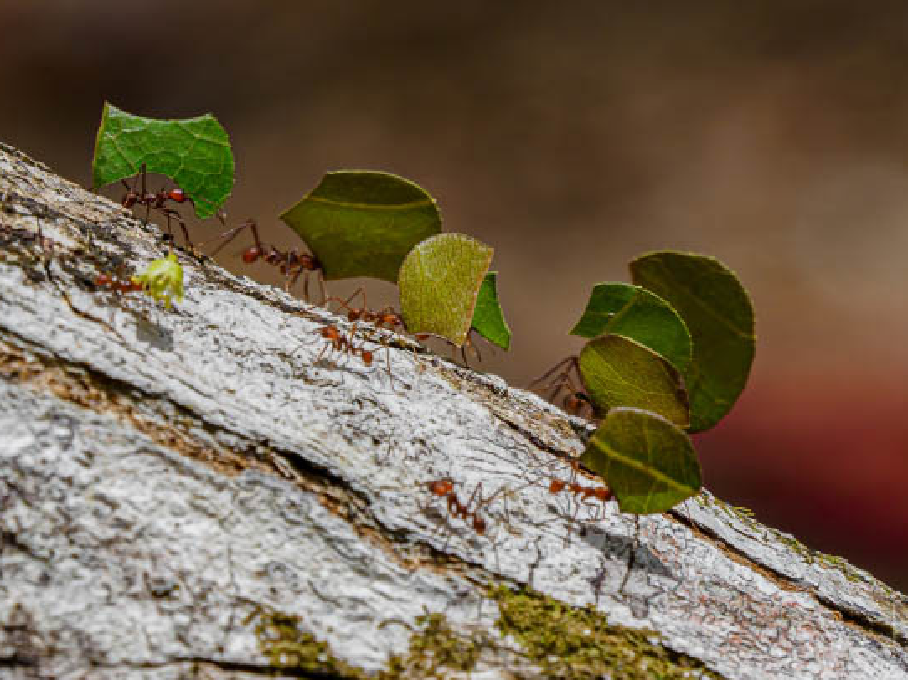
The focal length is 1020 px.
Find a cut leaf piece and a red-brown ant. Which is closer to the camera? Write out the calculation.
Cut leaf piece: at (706, 327), depth ~ 8.3 cm
Red-brown ant: at (277, 258), depth ~ 10.4 cm
Compare the depths: 8.3 < 10.4
Answer: cut leaf piece
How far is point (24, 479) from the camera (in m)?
0.067
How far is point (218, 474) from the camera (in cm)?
7.2
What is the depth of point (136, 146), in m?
0.091
